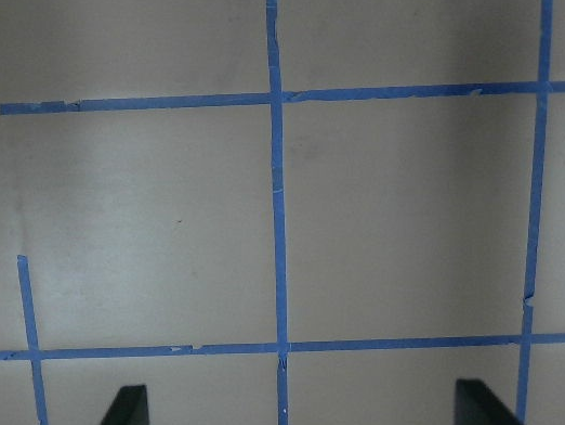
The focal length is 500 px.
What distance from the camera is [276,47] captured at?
0.446 m

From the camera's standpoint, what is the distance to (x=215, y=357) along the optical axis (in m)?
0.500

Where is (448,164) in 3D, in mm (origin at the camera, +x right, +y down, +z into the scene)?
(153, -44, 471)

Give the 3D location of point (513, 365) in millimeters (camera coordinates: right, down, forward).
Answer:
(230, 153, 511)

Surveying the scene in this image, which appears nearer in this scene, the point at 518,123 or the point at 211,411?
the point at 518,123

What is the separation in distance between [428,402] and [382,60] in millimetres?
339

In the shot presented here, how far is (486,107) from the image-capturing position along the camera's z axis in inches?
18.18

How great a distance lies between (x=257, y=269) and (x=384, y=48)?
23.3 cm

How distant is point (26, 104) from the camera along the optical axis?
0.448m

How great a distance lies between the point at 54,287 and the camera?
0.481 meters

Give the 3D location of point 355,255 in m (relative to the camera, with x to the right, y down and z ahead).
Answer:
(0.070, 0.041, 0.485)

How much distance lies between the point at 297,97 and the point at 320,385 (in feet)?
0.933

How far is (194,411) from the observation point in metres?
0.510

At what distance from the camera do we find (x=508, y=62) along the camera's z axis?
0.455 m

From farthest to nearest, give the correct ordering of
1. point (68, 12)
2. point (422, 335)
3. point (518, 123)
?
1. point (422, 335)
2. point (518, 123)
3. point (68, 12)

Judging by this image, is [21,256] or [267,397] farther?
[267,397]

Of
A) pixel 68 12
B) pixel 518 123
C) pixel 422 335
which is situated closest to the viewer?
pixel 68 12

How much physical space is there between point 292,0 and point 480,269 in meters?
0.304

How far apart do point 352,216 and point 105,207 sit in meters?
0.232

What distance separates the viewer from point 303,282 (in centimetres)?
48.8

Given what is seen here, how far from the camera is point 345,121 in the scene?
460 mm

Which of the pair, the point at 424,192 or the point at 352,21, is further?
the point at 424,192

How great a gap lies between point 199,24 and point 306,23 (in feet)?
0.309
